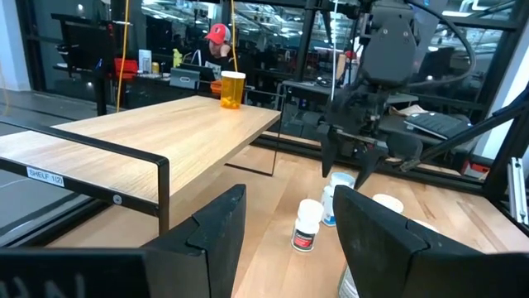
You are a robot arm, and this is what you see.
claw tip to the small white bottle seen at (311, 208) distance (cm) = 27
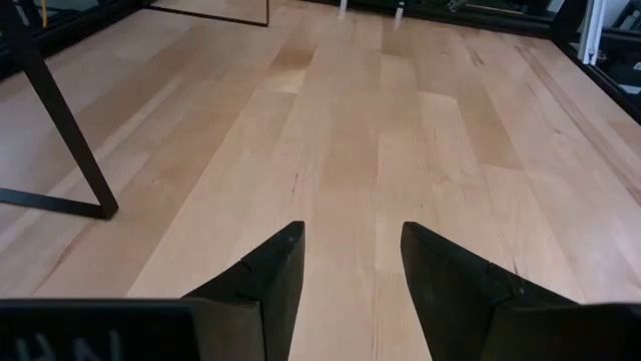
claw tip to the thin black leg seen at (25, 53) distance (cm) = 16
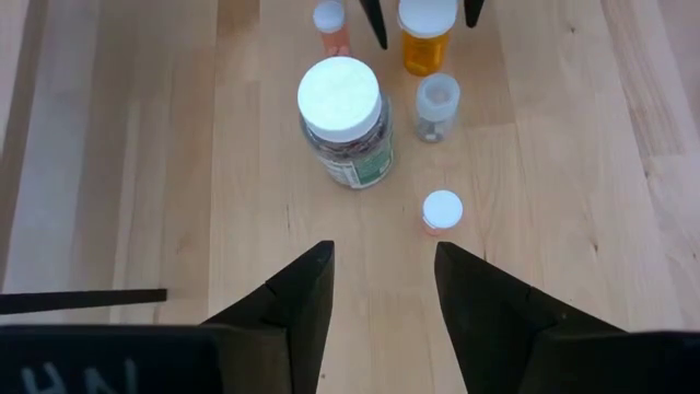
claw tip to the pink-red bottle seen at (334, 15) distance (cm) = 24
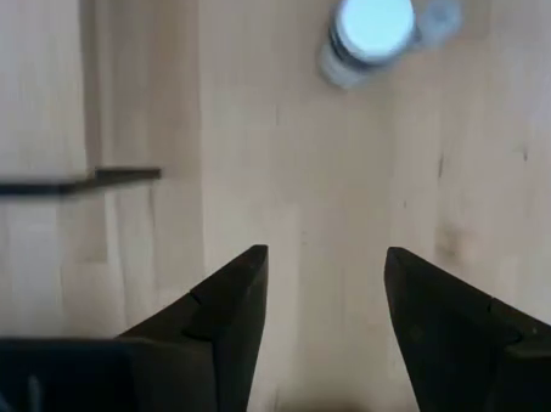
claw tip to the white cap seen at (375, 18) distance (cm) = 21
